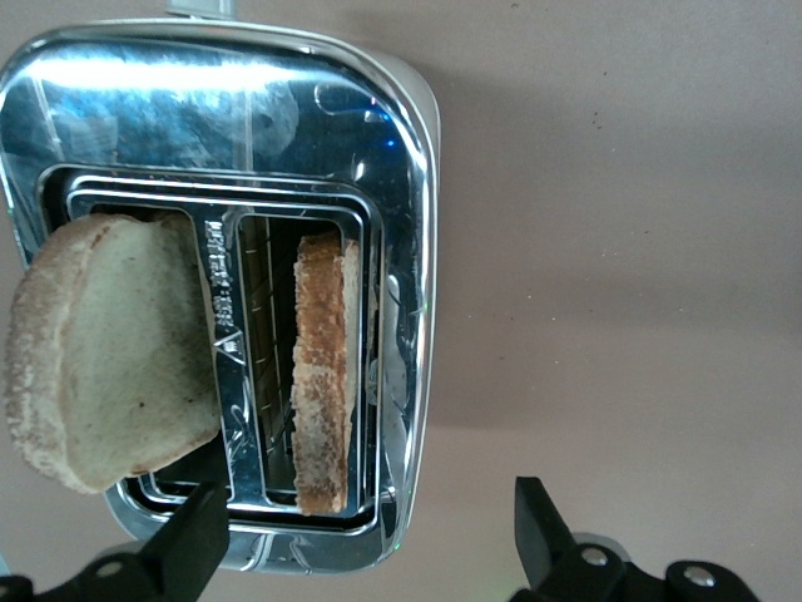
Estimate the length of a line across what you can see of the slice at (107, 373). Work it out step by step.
Physical size ≈ 9.2 cm
Edges: (85, 218), (122, 477)
Apparent size = √((122 − 85)² + (477 − 218)²) = 262 px
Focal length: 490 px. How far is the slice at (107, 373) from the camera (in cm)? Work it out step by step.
Depth = focal length × physical size ÷ apparent size = 490 × 9.2 ÷ 262 = 17.2 cm
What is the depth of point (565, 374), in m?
0.397
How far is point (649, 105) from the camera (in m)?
0.306
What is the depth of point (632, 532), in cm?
47.4
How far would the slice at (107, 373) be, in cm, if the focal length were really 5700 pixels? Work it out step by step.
Depth = focal length × physical size ÷ apparent size = 5700 × 9.2 ÷ 262 = 200.2 cm
